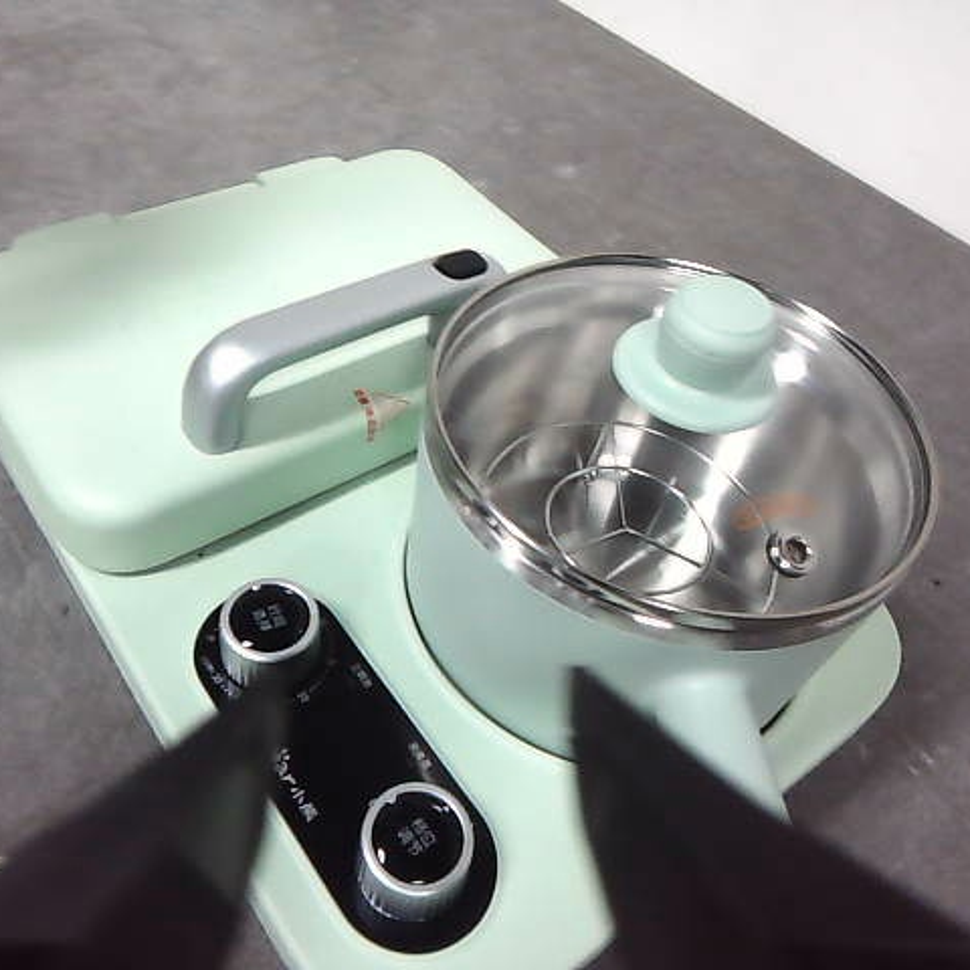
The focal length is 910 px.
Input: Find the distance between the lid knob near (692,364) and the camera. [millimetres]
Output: 252 millimetres
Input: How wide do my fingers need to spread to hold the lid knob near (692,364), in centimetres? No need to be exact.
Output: 4 centimetres
